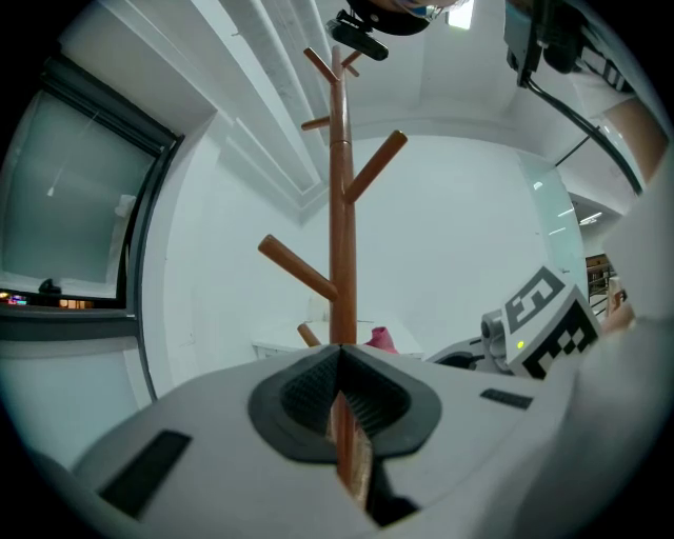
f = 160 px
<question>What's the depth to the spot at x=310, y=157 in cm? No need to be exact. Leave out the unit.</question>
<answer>105</answer>
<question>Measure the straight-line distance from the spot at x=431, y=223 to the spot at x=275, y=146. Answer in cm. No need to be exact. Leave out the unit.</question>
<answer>121</answer>
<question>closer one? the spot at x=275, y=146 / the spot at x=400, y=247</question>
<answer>spot at x=275, y=146</answer>
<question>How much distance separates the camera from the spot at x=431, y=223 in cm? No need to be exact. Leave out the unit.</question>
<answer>108</answer>
